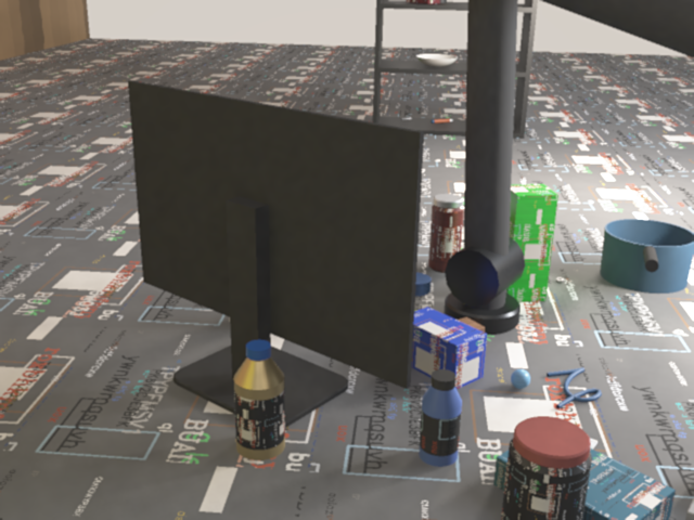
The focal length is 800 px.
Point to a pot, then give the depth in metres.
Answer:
(629,256), 1.510 metres

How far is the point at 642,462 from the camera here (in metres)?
1.007

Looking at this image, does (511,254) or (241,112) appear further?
(511,254)

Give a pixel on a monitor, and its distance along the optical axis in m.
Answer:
(281, 234), 1.054 m

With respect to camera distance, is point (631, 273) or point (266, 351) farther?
point (631, 273)

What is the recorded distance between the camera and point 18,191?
207.0 cm

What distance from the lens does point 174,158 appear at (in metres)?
1.153

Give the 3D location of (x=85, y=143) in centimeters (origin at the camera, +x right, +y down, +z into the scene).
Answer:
(-84.6, -37.7, 259.0)

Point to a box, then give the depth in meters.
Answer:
(532,237), 1.421 meters

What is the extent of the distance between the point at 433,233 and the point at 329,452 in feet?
2.174

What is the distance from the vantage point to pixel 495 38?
3.940ft

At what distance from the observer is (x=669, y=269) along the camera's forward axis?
1.498m

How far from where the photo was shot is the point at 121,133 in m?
2.738

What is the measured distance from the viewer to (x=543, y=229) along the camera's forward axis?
1.417 meters

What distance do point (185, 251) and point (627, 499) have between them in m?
0.689

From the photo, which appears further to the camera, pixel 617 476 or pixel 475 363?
pixel 475 363

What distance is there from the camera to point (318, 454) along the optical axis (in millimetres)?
1008

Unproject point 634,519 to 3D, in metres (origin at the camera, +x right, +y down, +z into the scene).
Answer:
(0.302, 0.273, 0.842)

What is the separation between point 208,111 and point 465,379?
529 mm

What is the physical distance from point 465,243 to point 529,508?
0.595m
